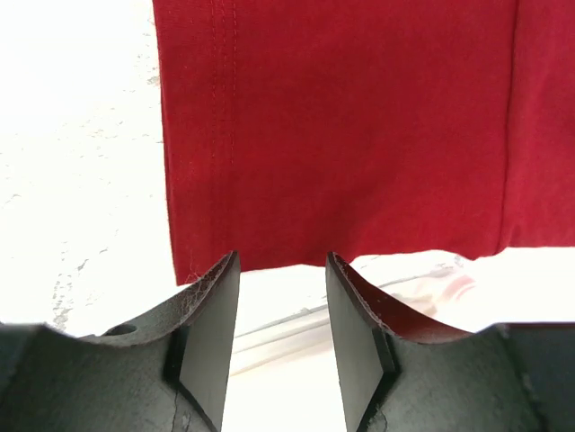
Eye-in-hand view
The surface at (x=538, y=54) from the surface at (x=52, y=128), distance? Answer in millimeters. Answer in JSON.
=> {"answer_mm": 194}
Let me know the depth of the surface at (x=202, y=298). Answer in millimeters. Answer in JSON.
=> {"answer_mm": 98}
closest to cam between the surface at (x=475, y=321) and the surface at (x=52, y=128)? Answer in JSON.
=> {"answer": "surface at (x=52, y=128)"}
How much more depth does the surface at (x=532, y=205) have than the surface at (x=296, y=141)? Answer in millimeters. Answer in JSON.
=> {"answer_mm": 52}
